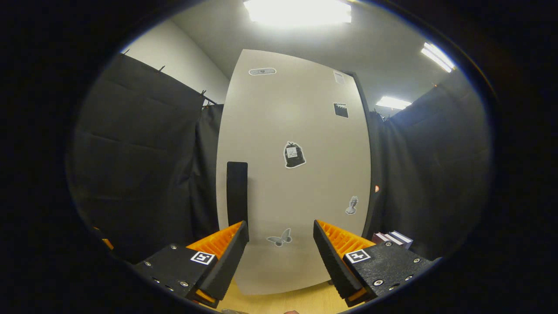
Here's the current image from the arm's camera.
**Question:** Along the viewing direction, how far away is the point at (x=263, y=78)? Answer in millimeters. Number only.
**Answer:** 245

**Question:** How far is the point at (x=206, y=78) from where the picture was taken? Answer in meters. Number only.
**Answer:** 1.503

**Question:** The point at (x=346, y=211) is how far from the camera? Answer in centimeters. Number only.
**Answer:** 28.6

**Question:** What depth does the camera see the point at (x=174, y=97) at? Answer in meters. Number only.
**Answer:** 0.730

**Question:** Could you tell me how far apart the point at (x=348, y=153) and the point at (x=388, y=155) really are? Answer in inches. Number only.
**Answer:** 42.5

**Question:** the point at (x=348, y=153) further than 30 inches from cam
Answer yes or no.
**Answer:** no

